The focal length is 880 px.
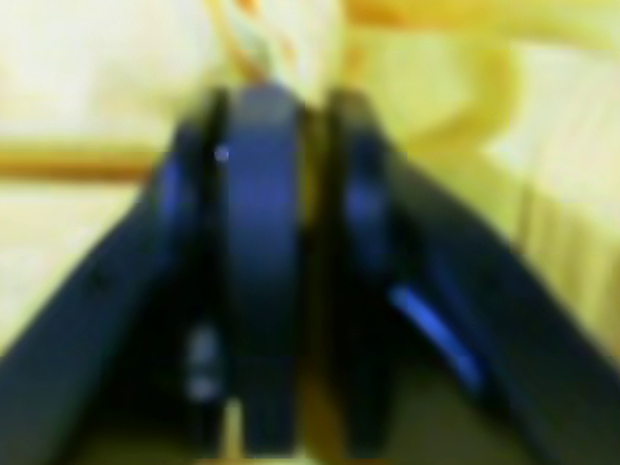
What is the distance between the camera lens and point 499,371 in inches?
2.85

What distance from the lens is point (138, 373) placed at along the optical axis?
0.259 ft

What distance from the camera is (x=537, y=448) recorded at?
0.215 ft

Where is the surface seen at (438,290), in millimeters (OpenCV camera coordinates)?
(12, 5, 83)

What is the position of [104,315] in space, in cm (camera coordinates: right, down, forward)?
(-1.9, 0.7, 7.9)

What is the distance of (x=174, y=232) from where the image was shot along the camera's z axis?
0.09 meters

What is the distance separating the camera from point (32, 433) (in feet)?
0.22

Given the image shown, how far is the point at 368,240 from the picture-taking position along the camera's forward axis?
90mm

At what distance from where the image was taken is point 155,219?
91 millimetres

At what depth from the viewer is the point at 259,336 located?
0.09 metres

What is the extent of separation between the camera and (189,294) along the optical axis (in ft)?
0.30
